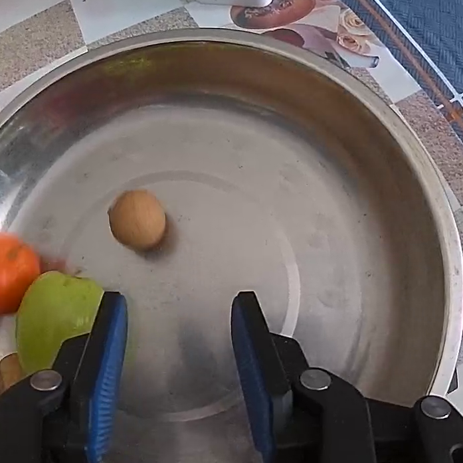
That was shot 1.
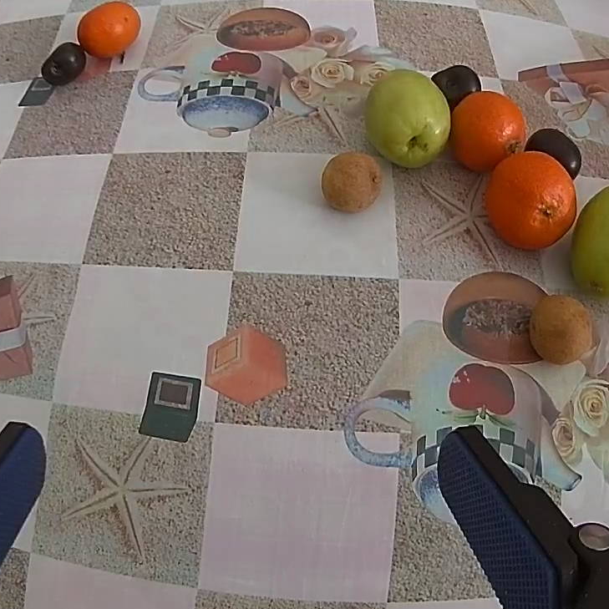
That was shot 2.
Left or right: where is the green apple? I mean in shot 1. left
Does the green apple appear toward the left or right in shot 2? right
